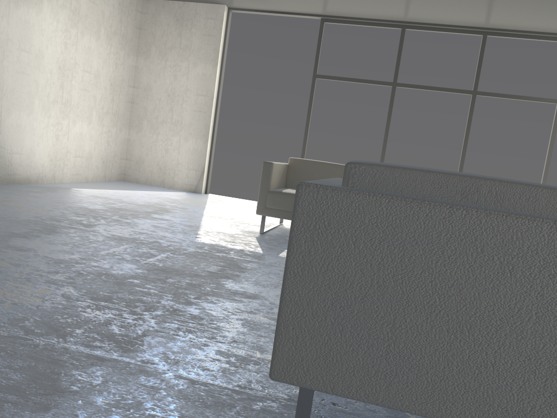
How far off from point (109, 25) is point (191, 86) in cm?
122

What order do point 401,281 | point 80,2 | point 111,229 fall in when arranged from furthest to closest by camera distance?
point 80,2, point 111,229, point 401,281

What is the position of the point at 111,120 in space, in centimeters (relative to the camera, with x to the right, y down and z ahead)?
(-218, -116, 629)

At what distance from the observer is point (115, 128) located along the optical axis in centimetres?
642

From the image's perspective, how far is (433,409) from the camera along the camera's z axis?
0.98 m

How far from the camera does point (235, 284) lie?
7.67 ft

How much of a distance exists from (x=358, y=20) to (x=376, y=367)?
229 inches

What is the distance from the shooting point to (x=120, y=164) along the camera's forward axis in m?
6.68

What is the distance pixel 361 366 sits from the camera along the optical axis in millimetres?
1002

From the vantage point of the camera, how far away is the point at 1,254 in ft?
7.51

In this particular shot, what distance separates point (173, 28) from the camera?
21.2 ft

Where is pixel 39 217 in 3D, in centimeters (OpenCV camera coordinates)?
(-163, 6, 330)

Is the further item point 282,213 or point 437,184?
point 282,213

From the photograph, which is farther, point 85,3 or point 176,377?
point 85,3

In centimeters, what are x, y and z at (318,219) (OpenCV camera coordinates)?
(8, 2, 100)

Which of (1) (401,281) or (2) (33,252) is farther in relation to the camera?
(2) (33,252)

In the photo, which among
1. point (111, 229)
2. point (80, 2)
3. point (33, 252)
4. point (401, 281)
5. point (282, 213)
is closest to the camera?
point (401, 281)

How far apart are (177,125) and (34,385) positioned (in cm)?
565

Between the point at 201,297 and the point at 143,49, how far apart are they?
5421mm

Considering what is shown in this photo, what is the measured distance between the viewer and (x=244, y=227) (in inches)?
165

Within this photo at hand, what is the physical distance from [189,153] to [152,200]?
1561 mm

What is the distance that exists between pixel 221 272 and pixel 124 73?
4769 mm

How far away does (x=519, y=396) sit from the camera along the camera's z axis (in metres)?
0.94
